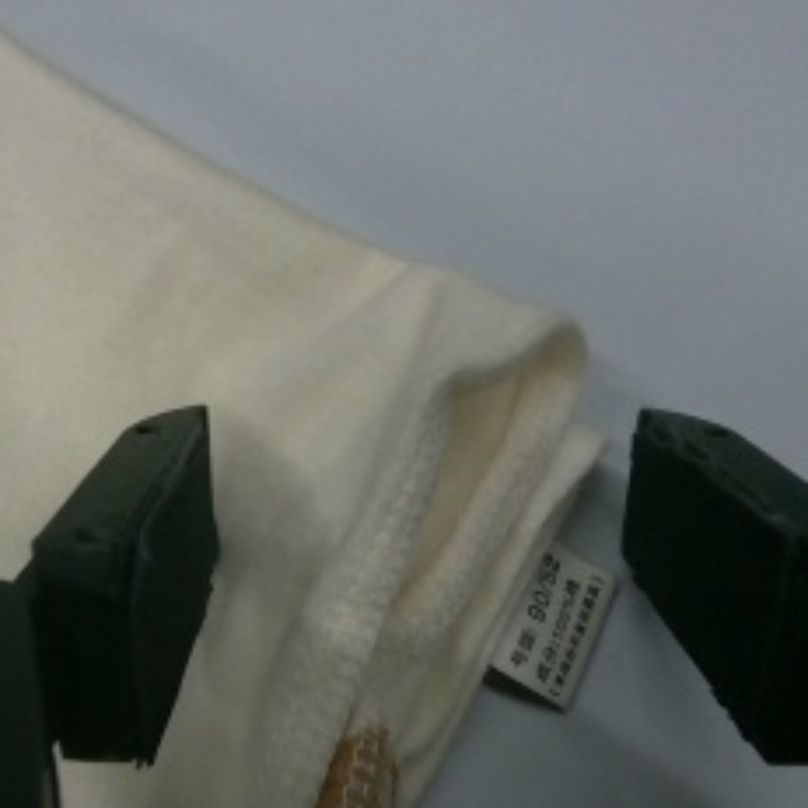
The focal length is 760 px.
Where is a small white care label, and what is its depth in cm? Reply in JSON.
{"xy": [550, 631], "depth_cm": 10.2}
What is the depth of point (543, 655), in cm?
10.1
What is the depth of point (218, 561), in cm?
9.5
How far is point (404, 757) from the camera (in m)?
0.09
